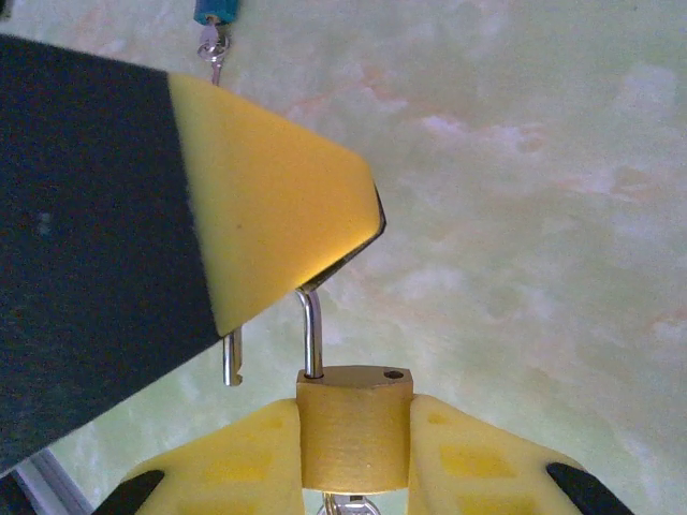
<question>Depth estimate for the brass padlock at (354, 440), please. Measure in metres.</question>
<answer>about 0.081 metres</answer>
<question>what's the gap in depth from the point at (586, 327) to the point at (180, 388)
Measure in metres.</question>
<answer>about 0.093 metres</answer>
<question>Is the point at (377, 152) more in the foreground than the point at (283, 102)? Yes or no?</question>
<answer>yes</answer>
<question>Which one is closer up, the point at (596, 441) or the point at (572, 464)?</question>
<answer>the point at (572, 464)</answer>
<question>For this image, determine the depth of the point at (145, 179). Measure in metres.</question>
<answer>about 0.051 metres</answer>
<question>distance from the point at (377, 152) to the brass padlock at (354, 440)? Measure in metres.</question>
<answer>about 0.109 metres</answer>
